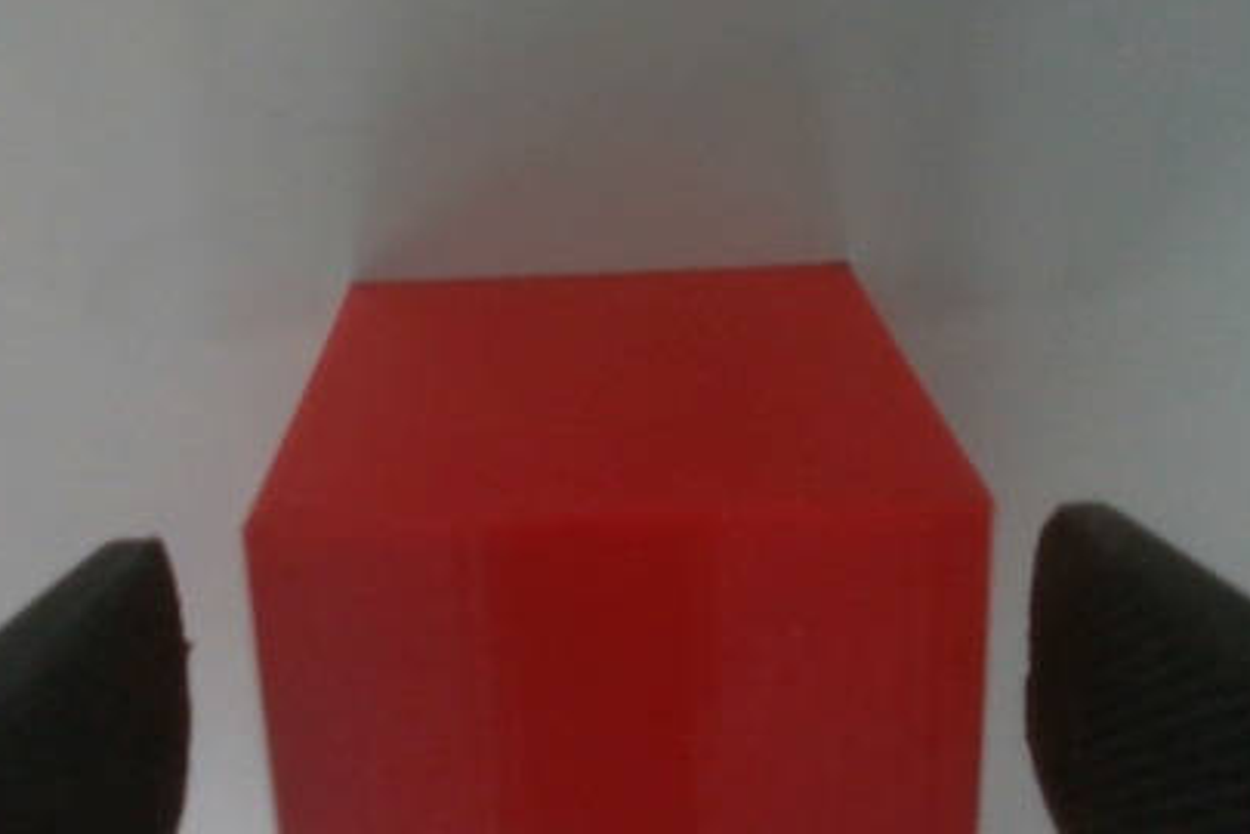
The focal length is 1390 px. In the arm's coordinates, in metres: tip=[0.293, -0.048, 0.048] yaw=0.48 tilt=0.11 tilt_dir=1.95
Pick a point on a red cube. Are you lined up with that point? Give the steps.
Red cube: pixel (618, 529)
Going straight down, the gripper lands at: (633, 620)
Error right in the image ≈ -0.001 m
Error up in the image ≈ 0.020 m
Image right, in the arm's axes = (cos(yaw), sin(yaw)) = (cos(0.48), sin(0.48)) = (0.887, 0.462)
Image up, in the arm's axes = (-sin(yaw), cos(yaw)) = (-0.462, 0.887)
Move = error right · image right + error up · image up = -0.001 · (0.887, 0.462) + 0.020 · (-0.462, 0.887) = (-0.010, 0.017) m
Target = tip + move = (0.293, -0.048) + (-0.010, 0.017) = (0.283, -0.031) m
Length of the move = √((-0.010)² + 0.017²) = 0.01972 m
Lined up (within 0.02 m)? 0.01972 < 0.02, so yes
